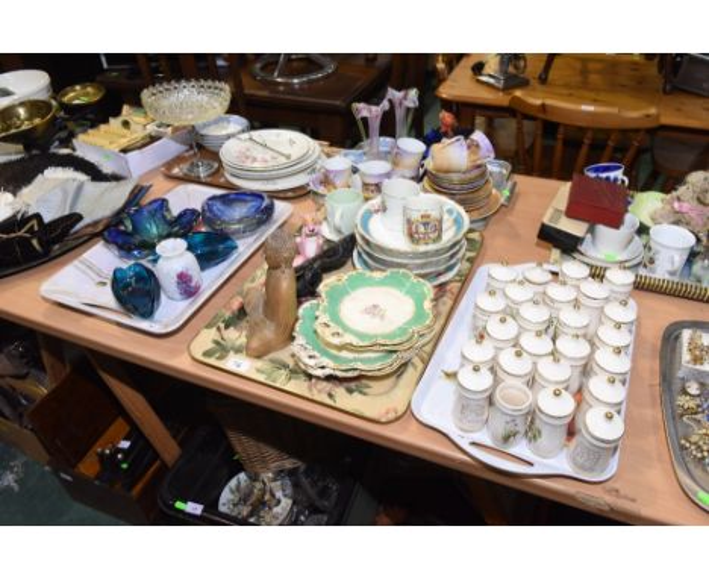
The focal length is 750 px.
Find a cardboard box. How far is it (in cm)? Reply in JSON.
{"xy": [137, 156], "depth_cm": 189.0}
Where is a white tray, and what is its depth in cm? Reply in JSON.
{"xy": [170, 309], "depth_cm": 145.0}
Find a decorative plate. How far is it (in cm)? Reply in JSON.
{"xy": [374, 309], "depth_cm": 133.7}
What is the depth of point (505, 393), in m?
1.189
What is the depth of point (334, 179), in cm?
168.0
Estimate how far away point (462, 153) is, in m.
1.564
